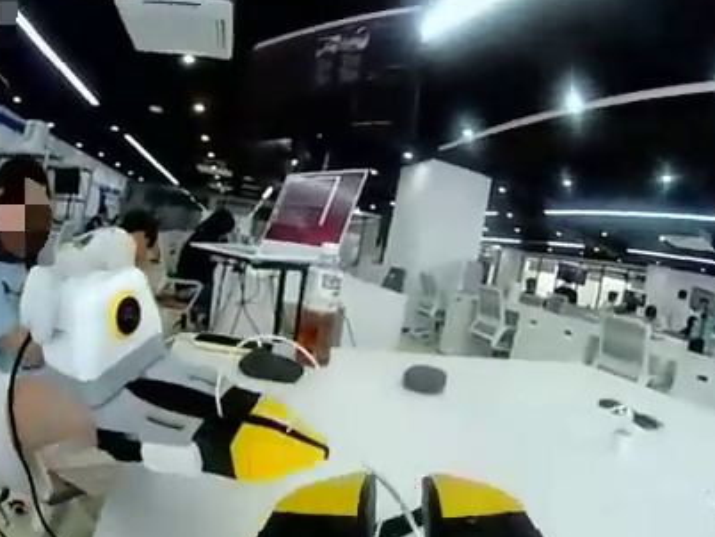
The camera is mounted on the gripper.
Estimate depth: the surface at (468, 153). I need it in metres. Tell me briefly.
Somewhere near 4.84 meters.

Is it the case that the surface at (105, 123) is closer to the camera than the laptop at (312, 212)? Answer yes or no.
No

Is the surface at (614, 457) in front of the surface at (461, 292), as seen from the camera? Answer yes or no.
Yes

Seen from the camera, which is farther off, the surface at (589, 153) or the surface at (596, 262)? Tell me briefly.
The surface at (596, 262), I'd say.

Camera-to-surface at (538, 217) range, in metres? Tell me briefly.
5.20 meters, roughly.

what's the real distance the surface at (589, 153) to the laptop at (312, 212)
I need it in metres. Tell me briefly.
Roughly 4.06 meters.

Please give distance of the surface at (105, 123) from the surface at (468, 153). I need it in metres. Tell me briefly.
Around 5.53 meters.

